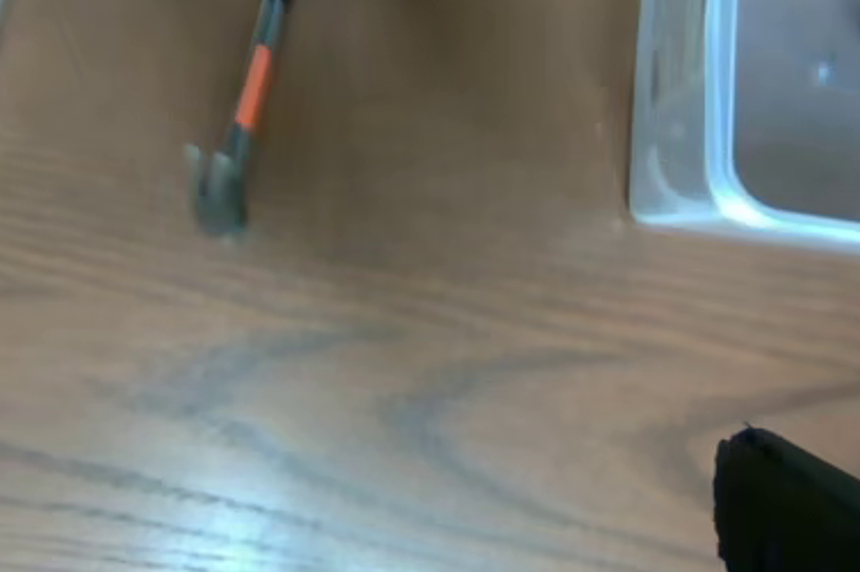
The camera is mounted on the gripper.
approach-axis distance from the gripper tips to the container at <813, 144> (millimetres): 239
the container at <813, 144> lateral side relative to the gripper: right
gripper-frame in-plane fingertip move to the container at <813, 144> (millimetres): right: 208, down: 48
